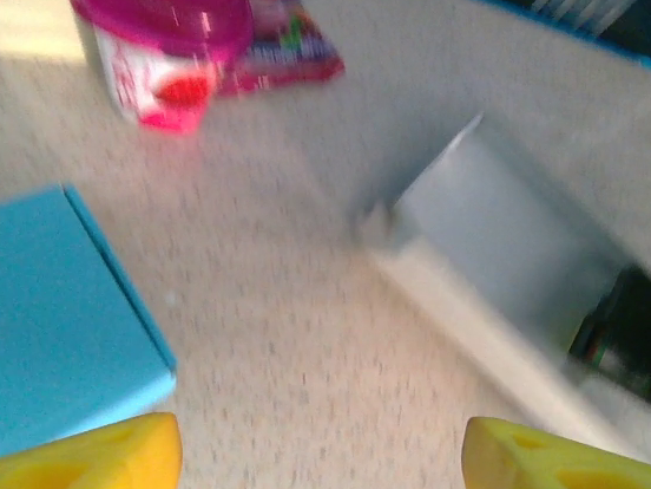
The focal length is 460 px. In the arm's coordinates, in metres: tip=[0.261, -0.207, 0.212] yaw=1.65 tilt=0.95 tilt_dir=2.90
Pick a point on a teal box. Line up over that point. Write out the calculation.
Teal box: pixel (53, 352)
Going straight down, the gripper lands at: (184, 459)
Gap right in the picture ≈ -0.075 m
Gap up in the picture ≈ 0.048 m
Picture right, in the arm's axes = (cos(yaw), sin(yaw)) = (cos(1.65), sin(1.65)) = (-0.079, 0.997)
Picture up, in the arm's axes = (-sin(yaw), cos(yaw)) = (-0.997, -0.079)
Move = gap right × picture right + gap up × picture up = -0.075 × (-0.079, 0.997) + 0.048 × (-0.997, -0.079) = (-0.042, -0.079) m
Goal = tip + move = (0.261, -0.207) + (-0.042, -0.079) = (0.219, -0.286) m
Length of the move = √((-0.042)² + (-0.079)²) = 0.089 m
Lined up already (within 0.02 m)? 0.089 ≥ 0.02, so no
